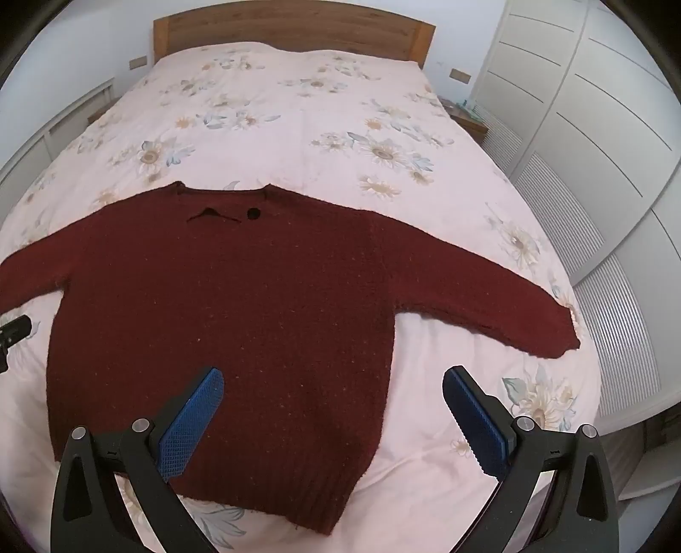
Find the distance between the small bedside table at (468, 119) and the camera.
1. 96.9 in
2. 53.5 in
2
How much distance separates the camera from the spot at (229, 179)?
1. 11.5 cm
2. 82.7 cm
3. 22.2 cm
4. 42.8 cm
4
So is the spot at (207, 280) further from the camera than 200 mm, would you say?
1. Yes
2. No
1
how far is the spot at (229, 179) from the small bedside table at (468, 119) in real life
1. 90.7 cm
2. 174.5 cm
2
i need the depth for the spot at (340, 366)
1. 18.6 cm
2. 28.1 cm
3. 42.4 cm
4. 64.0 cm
2
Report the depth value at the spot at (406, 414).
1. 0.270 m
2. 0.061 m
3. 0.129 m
1
